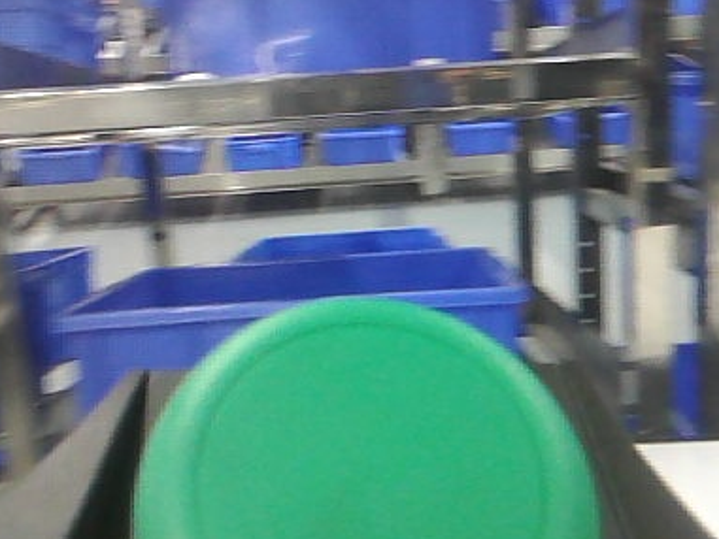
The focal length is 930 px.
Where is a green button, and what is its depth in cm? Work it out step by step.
Pixel: (368, 502)
Edges: (138, 492), (593, 492)
Size in the image = 593 − 138 = 455 px
True size ≈ 3.7 cm
Depth = focal length × true size ÷ size in the image = 930 × 3.7 ÷ 455 = 7.6 cm
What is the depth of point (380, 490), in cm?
7.6
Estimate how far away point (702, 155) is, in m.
0.89
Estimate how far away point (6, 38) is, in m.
1.28
